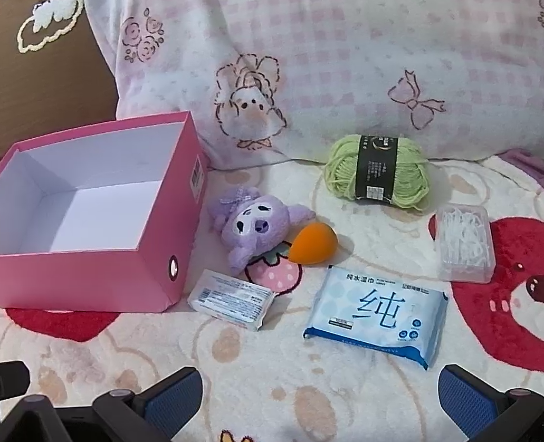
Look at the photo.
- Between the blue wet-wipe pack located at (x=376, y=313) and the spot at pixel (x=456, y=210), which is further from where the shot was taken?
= spot at pixel (x=456, y=210)
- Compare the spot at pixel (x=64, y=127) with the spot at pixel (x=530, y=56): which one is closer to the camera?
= spot at pixel (x=530, y=56)
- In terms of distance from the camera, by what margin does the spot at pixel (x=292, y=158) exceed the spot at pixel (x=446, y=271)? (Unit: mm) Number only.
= 136
